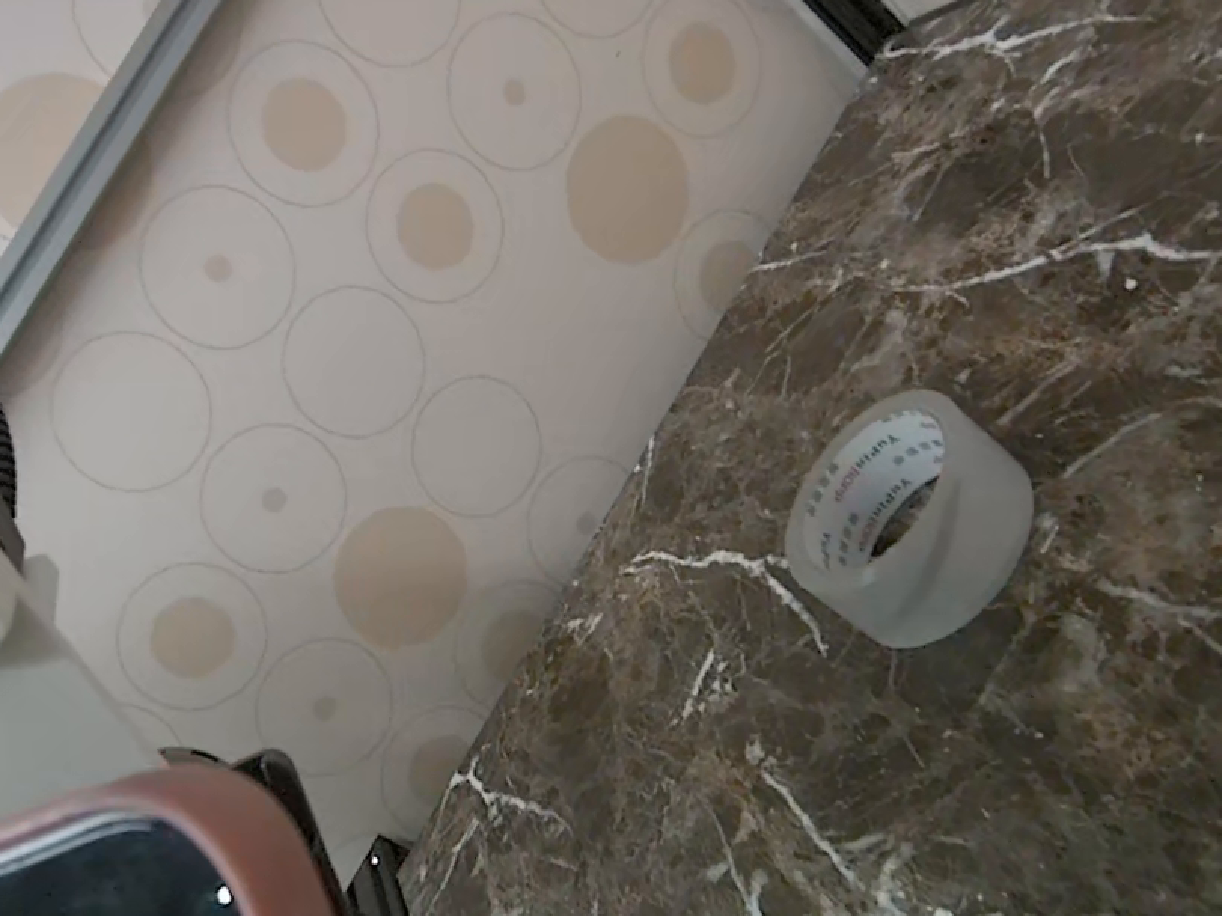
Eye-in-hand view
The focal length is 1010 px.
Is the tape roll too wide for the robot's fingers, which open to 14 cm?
No

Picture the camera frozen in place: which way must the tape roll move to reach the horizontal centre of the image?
Left

